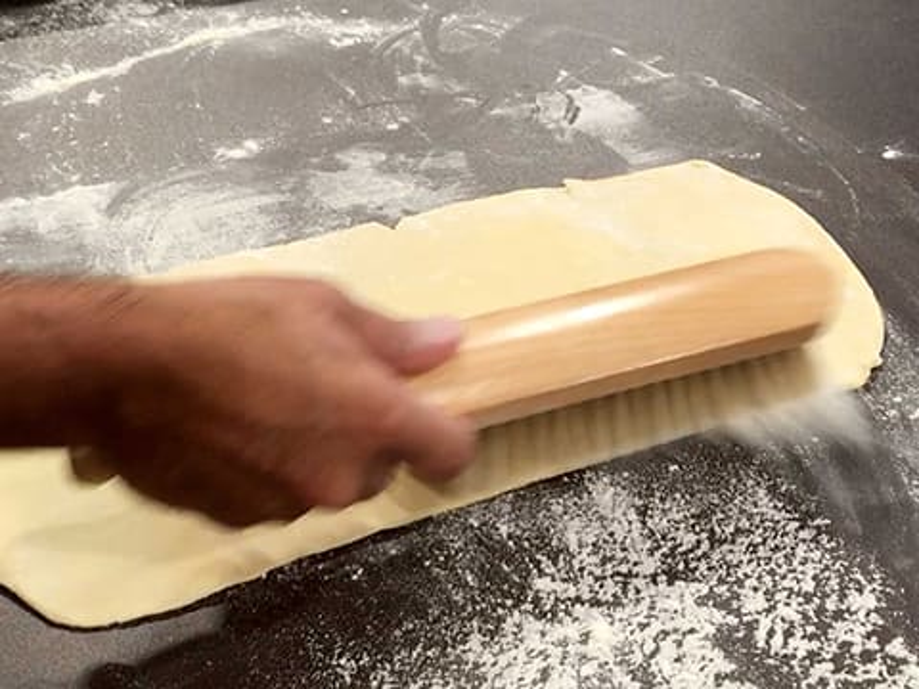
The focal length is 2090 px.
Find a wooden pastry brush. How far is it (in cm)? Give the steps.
Location: (634, 347)
Edge pixels: (71, 456), (829, 312)
Size in the image = sqrt((829 - 71)^2 + (456 - 312)^2) = 772 px
Actual size ≈ 25.0 cm
Distance from the camera = focal length * actual size / size in the image = 2090 * 25.0 / 772 = 67.7 cm
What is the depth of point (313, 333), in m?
0.584
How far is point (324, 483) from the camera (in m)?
0.582
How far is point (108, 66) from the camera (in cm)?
86.7
